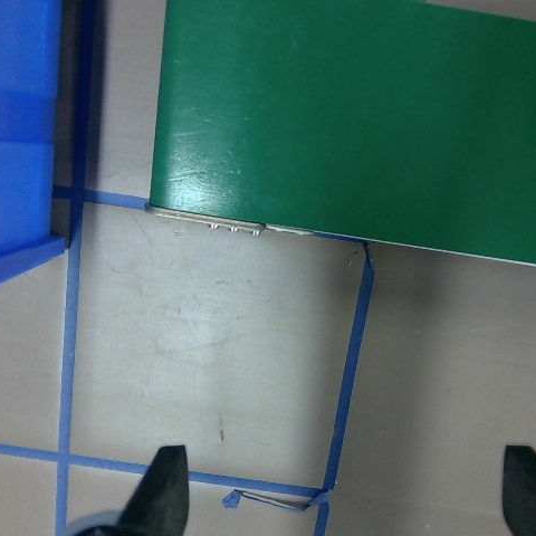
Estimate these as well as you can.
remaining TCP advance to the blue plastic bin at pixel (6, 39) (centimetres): 17
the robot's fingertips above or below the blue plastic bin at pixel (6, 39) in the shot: below
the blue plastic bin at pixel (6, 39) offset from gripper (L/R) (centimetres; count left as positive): 20
